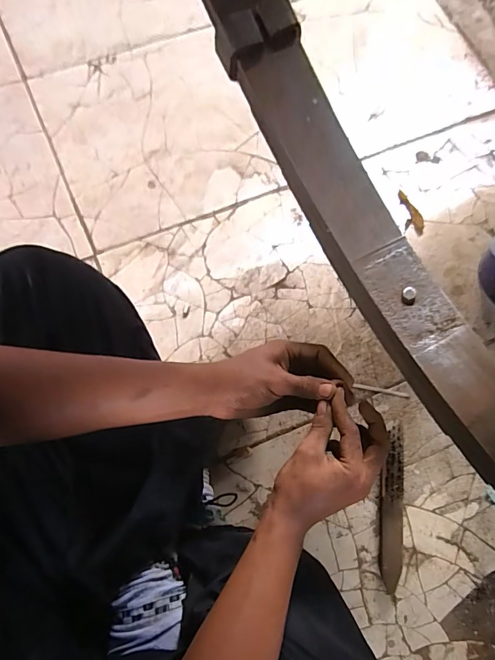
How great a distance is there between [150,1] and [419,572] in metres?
1.088

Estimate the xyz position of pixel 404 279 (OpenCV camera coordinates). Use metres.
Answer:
(0.149, -0.040, 0.377)

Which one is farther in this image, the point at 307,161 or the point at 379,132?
the point at 379,132

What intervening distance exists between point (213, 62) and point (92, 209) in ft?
1.127

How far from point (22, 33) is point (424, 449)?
992 millimetres

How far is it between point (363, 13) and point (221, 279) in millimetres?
600

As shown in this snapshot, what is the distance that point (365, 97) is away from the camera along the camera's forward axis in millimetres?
842

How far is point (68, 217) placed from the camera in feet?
2.559

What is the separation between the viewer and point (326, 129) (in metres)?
0.426

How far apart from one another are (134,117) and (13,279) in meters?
0.491

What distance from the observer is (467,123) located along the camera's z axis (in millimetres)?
768

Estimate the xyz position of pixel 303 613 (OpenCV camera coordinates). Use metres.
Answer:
(0.052, 0.278, 0.332)

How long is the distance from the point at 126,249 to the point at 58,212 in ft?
0.409

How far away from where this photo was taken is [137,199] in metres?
0.783

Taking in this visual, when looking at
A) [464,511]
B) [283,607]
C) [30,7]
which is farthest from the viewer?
[30,7]

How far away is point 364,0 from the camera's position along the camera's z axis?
3.035 feet

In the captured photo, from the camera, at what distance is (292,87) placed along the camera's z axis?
0.430 meters

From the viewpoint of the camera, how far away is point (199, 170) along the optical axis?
79.4 centimetres

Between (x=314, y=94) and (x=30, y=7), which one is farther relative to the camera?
(x=30, y=7)

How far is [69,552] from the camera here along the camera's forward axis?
0.386 metres

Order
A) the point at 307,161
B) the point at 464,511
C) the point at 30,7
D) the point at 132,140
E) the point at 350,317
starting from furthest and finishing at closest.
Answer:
the point at 30,7 > the point at 132,140 > the point at 350,317 > the point at 464,511 > the point at 307,161

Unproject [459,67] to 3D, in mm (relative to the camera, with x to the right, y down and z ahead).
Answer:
(401, -450, 830)
